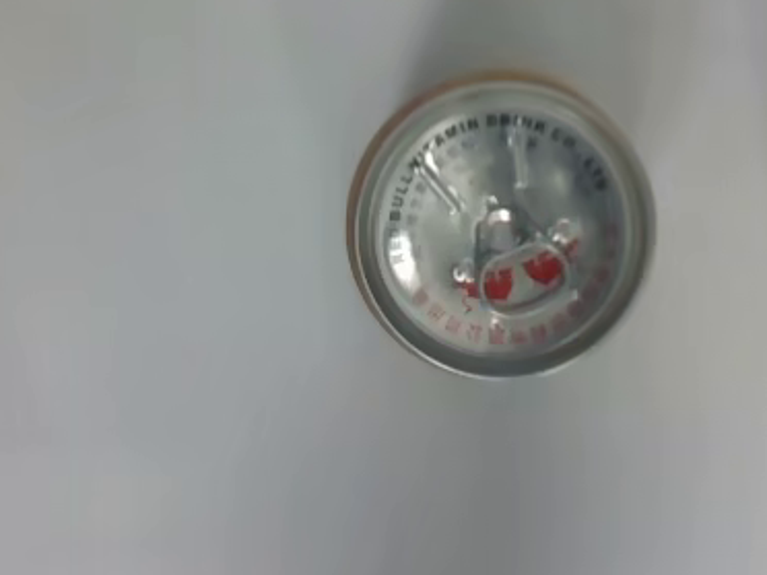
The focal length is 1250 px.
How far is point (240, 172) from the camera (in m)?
0.329
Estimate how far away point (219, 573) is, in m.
0.333
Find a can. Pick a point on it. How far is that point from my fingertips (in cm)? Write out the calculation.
Where the fingertips would meet: at (475, 492), depth ≈ 12.0 cm
Can: at (502, 219), depth ≈ 24.2 cm
Ahead = object depth - fingertip depth = 24.2 - 12.0 = 12.2 cm
Right of the fingertips ≈ 0.8 cm
Down from the fingertips ≈ -2.2 cm
Distance = √(ahead² + right² + down²) = √(12.2² + 0.8² + (-2.2)²) = 12.4 cm
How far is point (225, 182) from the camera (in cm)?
32.9
